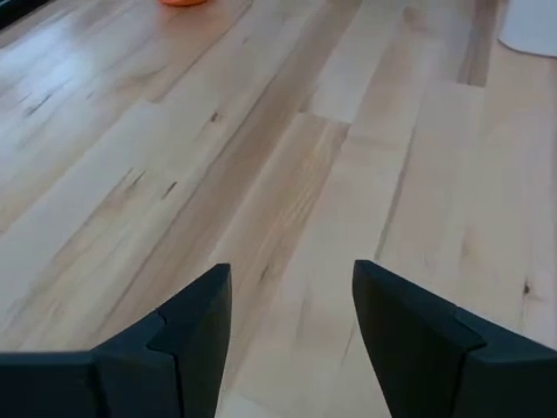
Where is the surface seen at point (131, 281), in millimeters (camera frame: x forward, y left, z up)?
(209, 84, -41)

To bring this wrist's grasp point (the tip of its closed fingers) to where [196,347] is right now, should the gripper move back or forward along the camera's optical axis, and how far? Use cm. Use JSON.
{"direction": "back", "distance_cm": 4.3}

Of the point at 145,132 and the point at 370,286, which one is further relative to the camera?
the point at 145,132

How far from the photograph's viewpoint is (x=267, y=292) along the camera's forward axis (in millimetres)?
205

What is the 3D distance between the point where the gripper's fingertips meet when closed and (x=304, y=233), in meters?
0.12

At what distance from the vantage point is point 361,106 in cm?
30.9

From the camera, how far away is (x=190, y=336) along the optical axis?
64mm

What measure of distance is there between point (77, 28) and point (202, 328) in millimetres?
459

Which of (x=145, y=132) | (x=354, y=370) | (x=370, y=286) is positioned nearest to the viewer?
(x=370, y=286)

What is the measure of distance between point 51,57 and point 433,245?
0.40 metres

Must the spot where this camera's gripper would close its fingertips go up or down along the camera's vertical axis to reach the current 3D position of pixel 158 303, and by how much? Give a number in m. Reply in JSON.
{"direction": "down", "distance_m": 0.031}

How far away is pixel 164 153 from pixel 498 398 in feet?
0.85

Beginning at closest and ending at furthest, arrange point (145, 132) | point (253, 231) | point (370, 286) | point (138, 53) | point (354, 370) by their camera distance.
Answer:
1. point (370, 286)
2. point (354, 370)
3. point (253, 231)
4. point (145, 132)
5. point (138, 53)

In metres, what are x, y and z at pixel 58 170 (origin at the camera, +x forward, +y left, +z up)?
(0.267, 0.163, 0.029)

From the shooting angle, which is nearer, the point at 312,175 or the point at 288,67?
the point at 312,175

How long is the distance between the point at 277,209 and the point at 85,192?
13.4 centimetres

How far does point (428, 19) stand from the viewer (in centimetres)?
40.2

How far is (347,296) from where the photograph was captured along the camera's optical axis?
0.668ft

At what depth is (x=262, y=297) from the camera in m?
0.20

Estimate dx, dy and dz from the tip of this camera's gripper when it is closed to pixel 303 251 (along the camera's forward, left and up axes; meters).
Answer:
(0.111, -0.011, -0.005)

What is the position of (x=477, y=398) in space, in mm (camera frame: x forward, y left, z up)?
(57, -30, -28)

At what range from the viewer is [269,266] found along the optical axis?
21.5 centimetres

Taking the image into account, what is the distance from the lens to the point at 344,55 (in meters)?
0.36

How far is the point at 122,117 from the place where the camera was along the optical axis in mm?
305

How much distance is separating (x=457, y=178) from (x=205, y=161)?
17.4cm

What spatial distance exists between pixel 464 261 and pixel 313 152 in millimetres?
120

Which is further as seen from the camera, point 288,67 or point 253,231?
point 288,67
